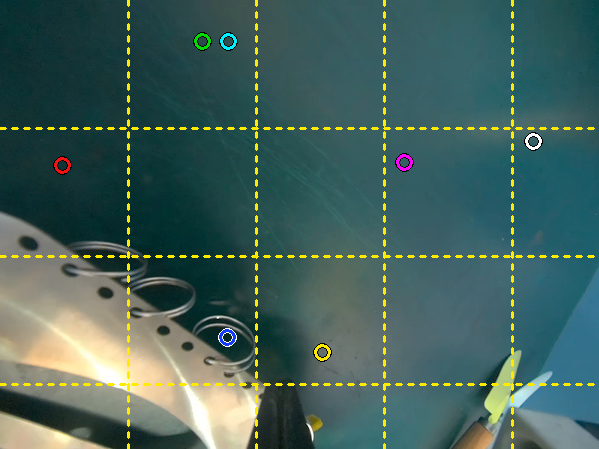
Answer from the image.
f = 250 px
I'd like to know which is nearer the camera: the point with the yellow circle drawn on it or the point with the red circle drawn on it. The point with the red circle drawn on it
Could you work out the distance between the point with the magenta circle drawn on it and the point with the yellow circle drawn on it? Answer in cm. 11.8 cm
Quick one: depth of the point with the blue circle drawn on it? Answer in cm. 11.8 cm
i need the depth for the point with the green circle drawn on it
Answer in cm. 8.7 cm
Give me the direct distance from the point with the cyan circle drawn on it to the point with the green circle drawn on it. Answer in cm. 0.9 cm
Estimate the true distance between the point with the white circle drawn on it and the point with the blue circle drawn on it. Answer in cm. 26.9 cm
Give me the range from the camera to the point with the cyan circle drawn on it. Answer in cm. 9.2 cm
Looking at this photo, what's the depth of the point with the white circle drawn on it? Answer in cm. 22.2 cm
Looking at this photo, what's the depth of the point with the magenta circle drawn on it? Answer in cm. 15.3 cm
